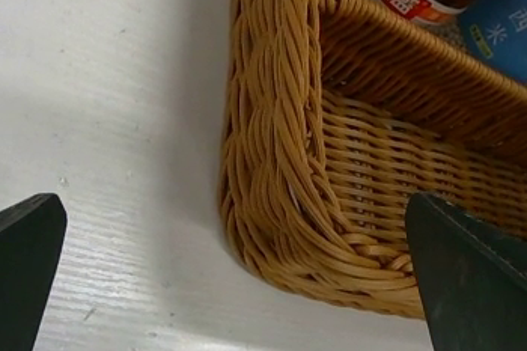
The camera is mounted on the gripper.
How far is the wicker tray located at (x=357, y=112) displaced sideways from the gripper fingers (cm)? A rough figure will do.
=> 6 centimetres to the right
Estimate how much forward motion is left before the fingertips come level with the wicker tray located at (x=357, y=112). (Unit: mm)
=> 107 millimetres
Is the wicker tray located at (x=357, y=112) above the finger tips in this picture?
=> yes
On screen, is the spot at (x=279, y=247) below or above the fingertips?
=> below
